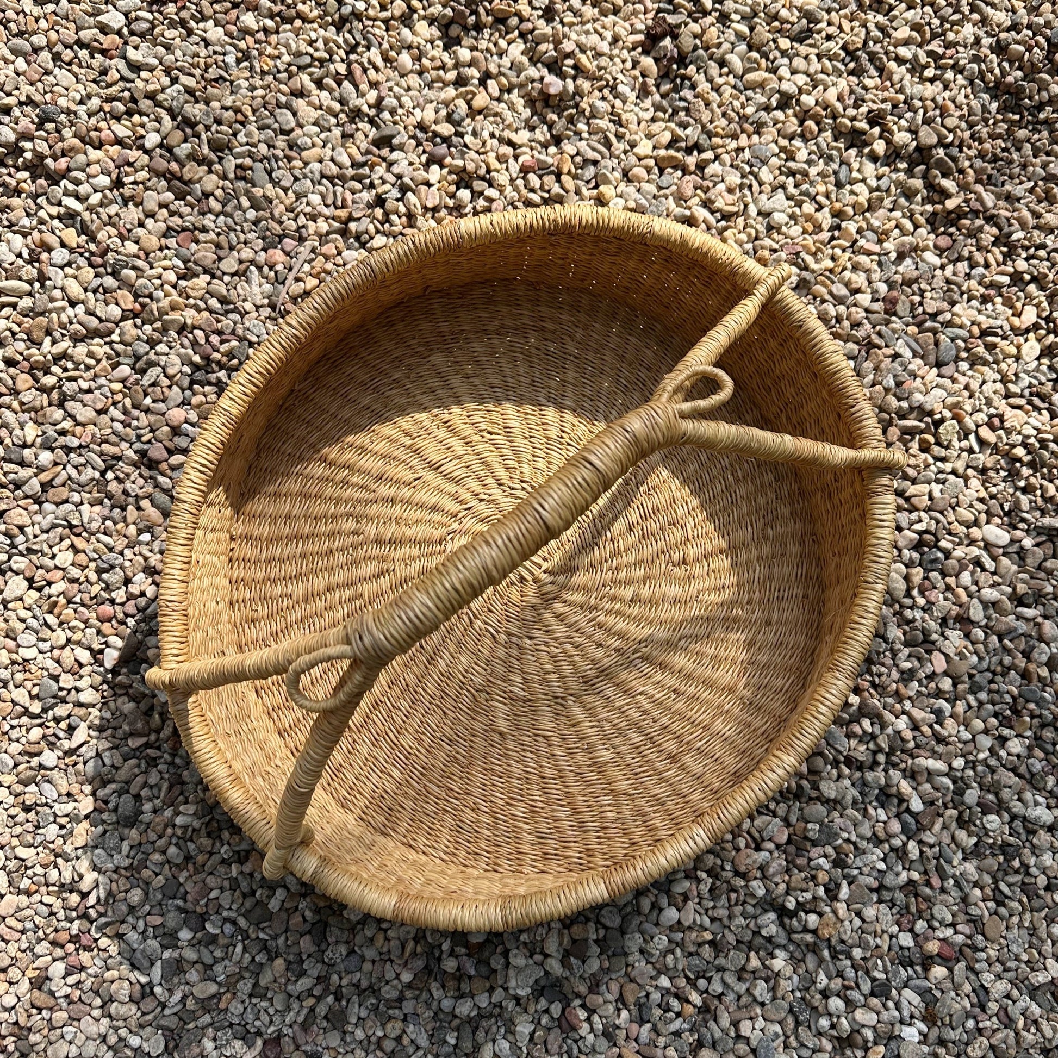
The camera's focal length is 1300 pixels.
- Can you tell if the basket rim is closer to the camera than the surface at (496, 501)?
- Yep.
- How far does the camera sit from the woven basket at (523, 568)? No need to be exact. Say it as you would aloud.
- Eight hundred eleven millimetres.
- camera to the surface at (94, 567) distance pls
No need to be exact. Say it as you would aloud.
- Eight hundred thirty-eight millimetres.
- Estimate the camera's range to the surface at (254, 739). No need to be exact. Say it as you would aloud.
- Seven hundred eighty millimetres.
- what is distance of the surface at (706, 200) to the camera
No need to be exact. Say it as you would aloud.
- Eight hundred seventy-two millimetres.
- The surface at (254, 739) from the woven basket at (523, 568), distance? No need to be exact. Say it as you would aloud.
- One hundred ninety-two millimetres.
